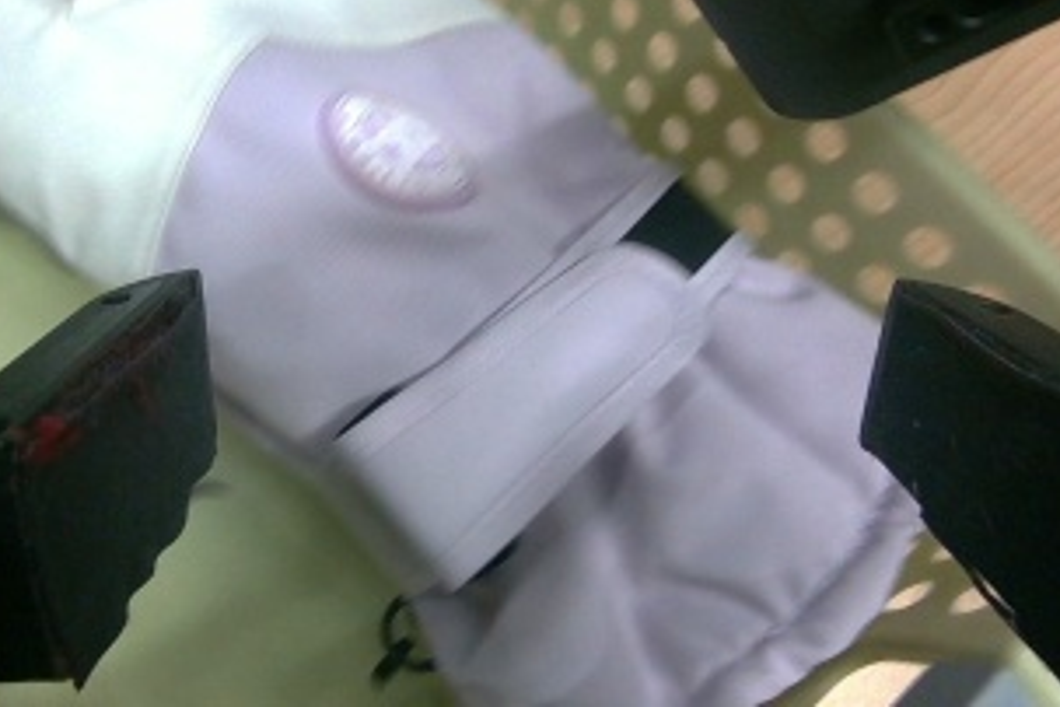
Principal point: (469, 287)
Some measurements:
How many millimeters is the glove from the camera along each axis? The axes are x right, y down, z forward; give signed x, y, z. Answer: (-44, -36, 133)
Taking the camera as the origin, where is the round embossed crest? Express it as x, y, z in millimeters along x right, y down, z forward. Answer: (-11, -22, 134)
